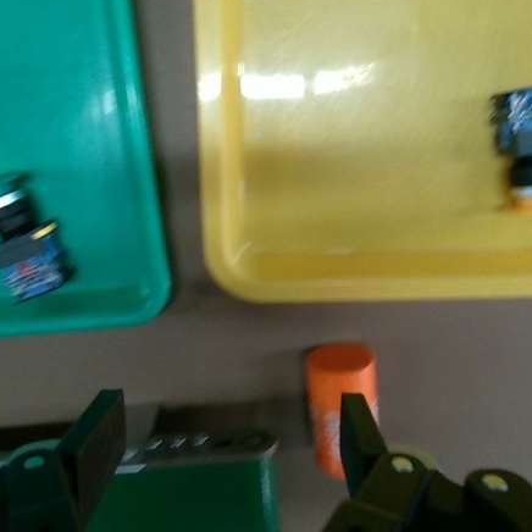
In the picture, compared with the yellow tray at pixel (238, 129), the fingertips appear lower.
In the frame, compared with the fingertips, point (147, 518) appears lower.
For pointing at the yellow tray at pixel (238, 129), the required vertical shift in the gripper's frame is up.
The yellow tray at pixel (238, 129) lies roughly 19.0 cm from the fingertips.
